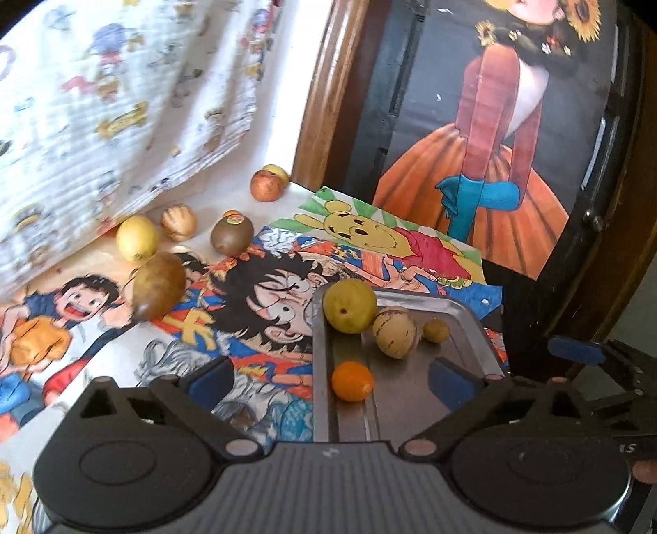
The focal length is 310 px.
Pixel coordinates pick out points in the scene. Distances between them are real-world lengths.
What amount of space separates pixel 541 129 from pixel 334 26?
60.8 cm

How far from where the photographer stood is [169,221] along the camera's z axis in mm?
352

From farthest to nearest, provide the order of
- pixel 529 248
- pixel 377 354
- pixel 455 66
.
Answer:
pixel 529 248
pixel 455 66
pixel 377 354

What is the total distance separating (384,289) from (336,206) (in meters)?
0.295

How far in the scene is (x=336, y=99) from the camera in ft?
1.801

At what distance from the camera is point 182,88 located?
0.304 metres

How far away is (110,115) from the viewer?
21.1 cm

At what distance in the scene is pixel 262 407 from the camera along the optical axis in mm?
209

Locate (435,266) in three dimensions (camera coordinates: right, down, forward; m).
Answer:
(0.178, -0.031, 0.499)

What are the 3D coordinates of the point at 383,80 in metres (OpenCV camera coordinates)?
(0.143, -0.551, 0.679)

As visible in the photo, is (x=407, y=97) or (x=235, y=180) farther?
(x=407, y=97)

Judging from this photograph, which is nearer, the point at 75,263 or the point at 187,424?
the point at 187,424

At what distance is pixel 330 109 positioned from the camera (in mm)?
562

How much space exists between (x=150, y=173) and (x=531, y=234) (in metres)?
0.951

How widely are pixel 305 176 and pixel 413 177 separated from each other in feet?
1.073

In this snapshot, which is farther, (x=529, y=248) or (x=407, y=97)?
(x=529, y=248)

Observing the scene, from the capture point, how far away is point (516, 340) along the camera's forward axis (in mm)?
955

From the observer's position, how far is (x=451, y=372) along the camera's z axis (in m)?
0.112

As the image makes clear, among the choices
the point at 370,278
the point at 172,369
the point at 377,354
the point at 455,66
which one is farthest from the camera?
the point at 455,66

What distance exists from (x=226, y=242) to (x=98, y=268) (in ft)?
0.544

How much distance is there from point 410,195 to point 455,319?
0.554m

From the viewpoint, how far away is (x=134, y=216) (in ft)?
0.987

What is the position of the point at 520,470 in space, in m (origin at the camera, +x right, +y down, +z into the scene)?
(0.038, 0.038, 0.044)
